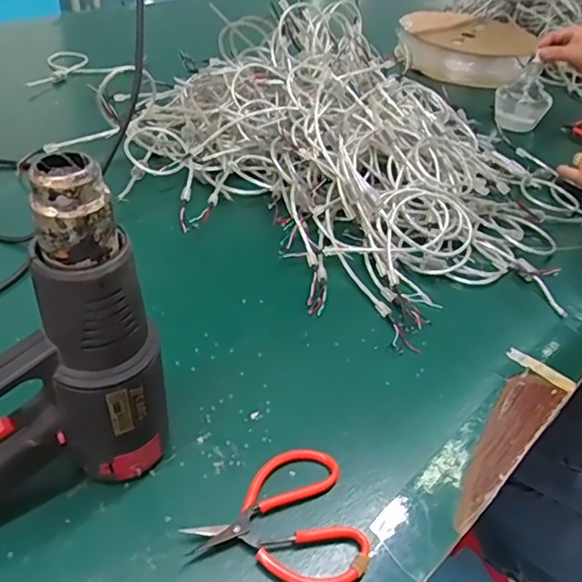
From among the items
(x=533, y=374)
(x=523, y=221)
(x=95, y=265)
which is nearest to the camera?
(x=95, y=265)

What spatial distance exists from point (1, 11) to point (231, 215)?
146.7 centimetres

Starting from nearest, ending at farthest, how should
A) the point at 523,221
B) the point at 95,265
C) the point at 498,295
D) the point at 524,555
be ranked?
the point at 95,265, the point at 498,295, the point at 523,221, the point at 524,555

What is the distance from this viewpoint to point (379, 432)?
42.9 cm

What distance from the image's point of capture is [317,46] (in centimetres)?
72.2

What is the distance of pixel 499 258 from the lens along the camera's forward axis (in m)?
0.602

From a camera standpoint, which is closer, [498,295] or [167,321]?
[167,321]

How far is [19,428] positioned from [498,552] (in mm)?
833

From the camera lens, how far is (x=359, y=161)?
647 mm

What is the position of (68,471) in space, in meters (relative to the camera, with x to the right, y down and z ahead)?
(-0.155, 0.126, 0.374)

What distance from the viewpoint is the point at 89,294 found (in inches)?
10.96

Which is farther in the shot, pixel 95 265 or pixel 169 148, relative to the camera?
pixel 169 148

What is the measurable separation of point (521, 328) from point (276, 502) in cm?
32.0

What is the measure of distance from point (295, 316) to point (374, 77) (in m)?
0.361

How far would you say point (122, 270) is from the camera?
287 mm

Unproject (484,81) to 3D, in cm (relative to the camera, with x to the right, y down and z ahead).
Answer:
(36.1, -39.2, 99.5)

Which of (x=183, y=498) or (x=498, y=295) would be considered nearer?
(x=183, y=498)

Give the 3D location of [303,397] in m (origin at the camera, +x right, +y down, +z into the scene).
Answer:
(0.011, 0.089, 0.449)

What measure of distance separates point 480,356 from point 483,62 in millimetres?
743

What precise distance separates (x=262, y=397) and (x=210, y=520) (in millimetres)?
110

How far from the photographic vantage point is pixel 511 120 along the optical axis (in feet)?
2.974

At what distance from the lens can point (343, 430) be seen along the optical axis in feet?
1.399

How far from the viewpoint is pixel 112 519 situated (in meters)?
0.360
